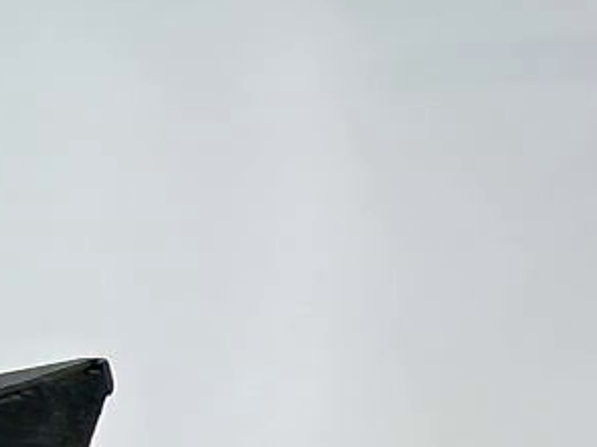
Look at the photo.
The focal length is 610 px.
- Along the optical axis, what's the offset from the point at [391, 383] to the point at [211, 191]? Answer in inches.
- By about 2.9 in.
- Along the optical axis, what's the offset from the point at [383, 379] to the point at [371, 233]? Answer in inches.
- By about 1.6 in.
- Along the optical axis, what's the offset from the point at [278, 379] to the point at [124, 270]? Answer in inches.
- By about 1.8 in.
- At what distance from the camera does the point at [517, 413] appear? Answer in inches.
- Its depth is about 5.7 in.
- how far apart the point at [371, 233] and the point at [211, 191]
Answer in inches.
- That's roughly 2.6 in.
